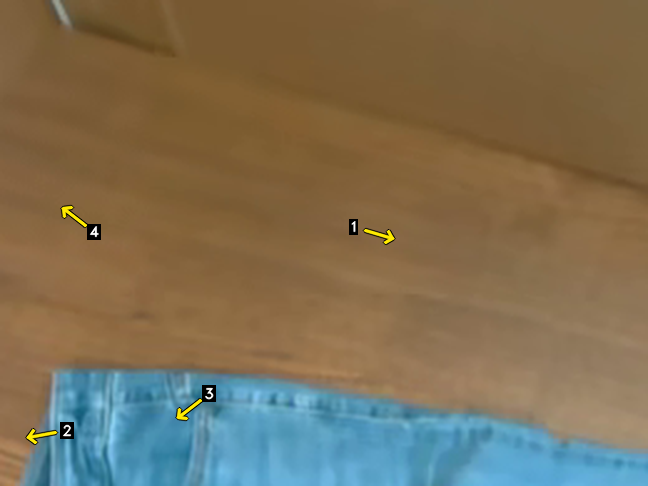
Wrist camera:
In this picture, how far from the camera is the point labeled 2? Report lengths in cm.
61.5 centimetres
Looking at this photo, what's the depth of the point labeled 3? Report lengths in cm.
61.7 centimetres
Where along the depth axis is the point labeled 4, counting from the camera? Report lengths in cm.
71.8 centimetres
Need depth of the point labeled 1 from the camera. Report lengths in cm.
69.8 centimetres
